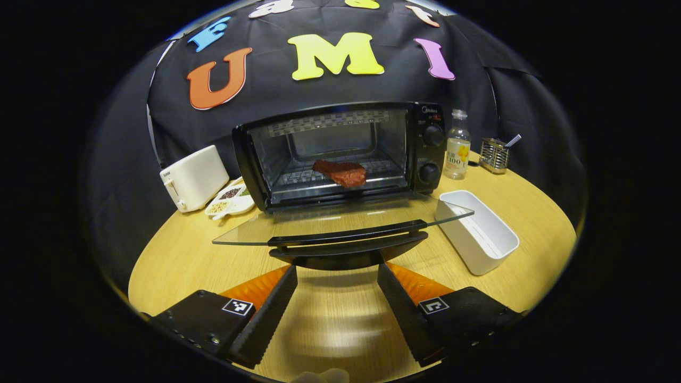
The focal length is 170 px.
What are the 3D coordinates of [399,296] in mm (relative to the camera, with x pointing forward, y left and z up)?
(86, -39, -73)

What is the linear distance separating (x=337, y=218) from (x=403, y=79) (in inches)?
23.32

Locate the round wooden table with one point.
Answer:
[175,255]

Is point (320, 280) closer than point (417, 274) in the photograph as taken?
No

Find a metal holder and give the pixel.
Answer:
[493, 154]

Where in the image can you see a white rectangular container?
(475, 231)

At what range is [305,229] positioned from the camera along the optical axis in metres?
0.254

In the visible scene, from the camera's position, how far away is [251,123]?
198mm

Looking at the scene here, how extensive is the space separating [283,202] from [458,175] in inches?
14.73

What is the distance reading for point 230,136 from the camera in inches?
18.19

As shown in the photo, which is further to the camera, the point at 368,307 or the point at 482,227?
the point at 482,227

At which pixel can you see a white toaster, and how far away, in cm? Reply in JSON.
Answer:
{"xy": [194, 177], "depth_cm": 31.4}

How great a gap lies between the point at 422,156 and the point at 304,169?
22.7 centimetres

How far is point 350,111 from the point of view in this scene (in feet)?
0.650

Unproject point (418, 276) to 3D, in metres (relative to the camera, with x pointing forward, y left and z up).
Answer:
(0.107, -0.061, -0.070)

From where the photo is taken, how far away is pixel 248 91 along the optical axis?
1.335 feet

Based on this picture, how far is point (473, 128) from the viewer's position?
53.0 cm

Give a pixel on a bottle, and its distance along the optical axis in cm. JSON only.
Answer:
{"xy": [457, 145], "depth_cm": 28.3}

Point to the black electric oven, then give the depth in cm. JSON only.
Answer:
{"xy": [340, 154], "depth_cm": 41.4}

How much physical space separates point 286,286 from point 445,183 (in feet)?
1.192

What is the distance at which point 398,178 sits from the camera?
265mm

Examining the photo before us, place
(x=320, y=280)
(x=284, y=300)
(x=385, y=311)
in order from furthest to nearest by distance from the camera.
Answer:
(x=320, y=280) → (x=385, y=311) → (x=284, y=300)

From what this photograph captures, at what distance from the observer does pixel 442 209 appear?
0.202 m
